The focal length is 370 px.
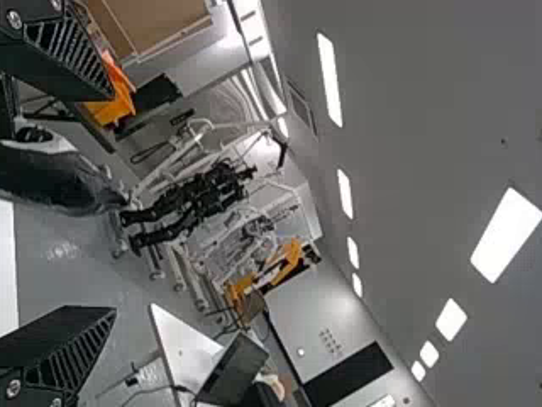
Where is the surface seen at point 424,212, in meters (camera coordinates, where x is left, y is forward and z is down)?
(-1.616, 3.988, 0.098)

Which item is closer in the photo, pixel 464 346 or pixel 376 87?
pixel 376 87

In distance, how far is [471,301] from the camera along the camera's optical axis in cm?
406.1

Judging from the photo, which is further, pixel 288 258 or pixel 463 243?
pixel 288 258

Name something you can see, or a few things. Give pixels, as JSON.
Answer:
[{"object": "packet", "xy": [46, 177]}]

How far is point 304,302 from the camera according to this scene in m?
7.775

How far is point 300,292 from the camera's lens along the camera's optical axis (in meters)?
7.824

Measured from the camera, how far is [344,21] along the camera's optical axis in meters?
3.448

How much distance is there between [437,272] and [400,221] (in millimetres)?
730

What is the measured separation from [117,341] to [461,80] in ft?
9.243

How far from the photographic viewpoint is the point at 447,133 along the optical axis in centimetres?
293.4

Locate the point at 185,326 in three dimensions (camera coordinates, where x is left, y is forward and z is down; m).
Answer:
(0.317, 1.340, 0.453)

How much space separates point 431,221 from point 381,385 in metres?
5.004

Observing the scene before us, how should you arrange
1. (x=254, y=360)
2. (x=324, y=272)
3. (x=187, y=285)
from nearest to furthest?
(x=254, y=360) < (x=187, y=285) < (x=324, y=272)

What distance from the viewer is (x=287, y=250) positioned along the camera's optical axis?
647.0 cm

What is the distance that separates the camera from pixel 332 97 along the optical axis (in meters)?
4.565

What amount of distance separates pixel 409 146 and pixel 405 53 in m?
0.965

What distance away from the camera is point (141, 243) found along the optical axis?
3.372 m
